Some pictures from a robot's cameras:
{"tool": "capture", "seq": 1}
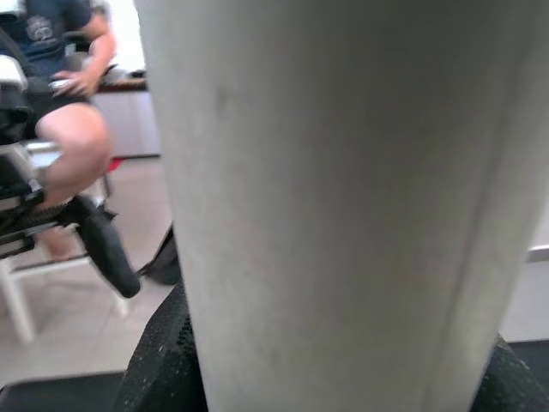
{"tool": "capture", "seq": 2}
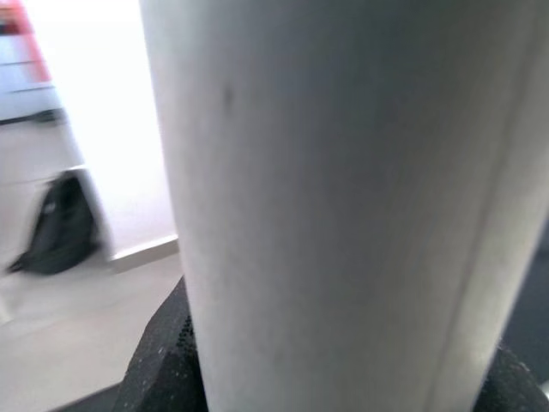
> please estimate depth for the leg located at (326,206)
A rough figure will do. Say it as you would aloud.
Two inches
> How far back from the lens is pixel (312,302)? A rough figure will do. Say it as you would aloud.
Two inches
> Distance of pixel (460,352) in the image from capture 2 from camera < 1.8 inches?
Nope
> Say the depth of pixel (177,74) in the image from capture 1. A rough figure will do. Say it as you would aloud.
Two inches
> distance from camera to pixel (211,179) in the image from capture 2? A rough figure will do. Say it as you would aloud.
Two inches
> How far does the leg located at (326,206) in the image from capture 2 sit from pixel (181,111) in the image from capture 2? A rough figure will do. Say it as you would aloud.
One inch
